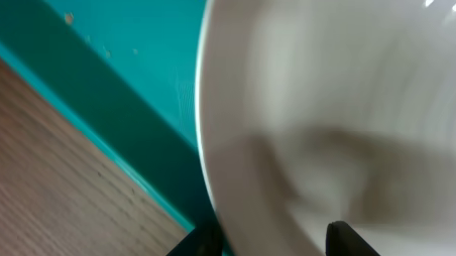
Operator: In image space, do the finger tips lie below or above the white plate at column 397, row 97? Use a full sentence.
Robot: The finger tips appear below the white plate at column 397, row 97 in the frame.
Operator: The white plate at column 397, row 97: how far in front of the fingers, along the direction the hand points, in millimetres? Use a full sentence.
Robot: The approach depth from the fingertips to the white plate at column 397, row 97 is about 16 mm.
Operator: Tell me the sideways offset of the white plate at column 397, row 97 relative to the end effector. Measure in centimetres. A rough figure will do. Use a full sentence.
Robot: The side-to-side move that centers the gripper on the white plate at column 397, row 97 is 4 cm right.
